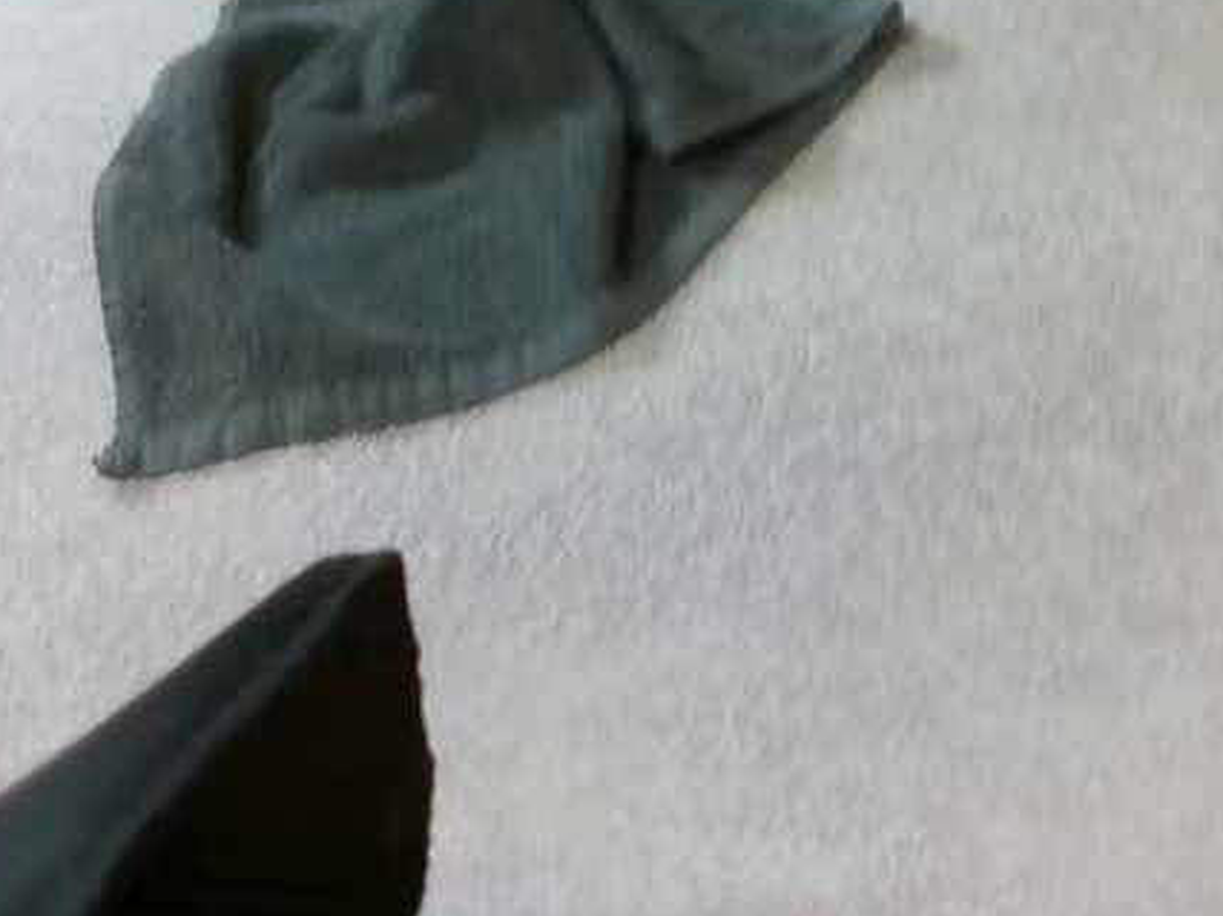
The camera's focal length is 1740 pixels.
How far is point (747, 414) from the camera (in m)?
0.45
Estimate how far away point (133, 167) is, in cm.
53.3
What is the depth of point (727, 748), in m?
0.38
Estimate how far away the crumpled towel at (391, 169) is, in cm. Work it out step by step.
True span ≈ 24.7 cm
Opposite edges: (95, 249), (901, 32)
Span in pixels = √((901 − 95)² + (249 − 32)²) = 835 px
Depth = focal length × true span / span in pixels = 1740 × 24.7 / 835 = 51.5 cm
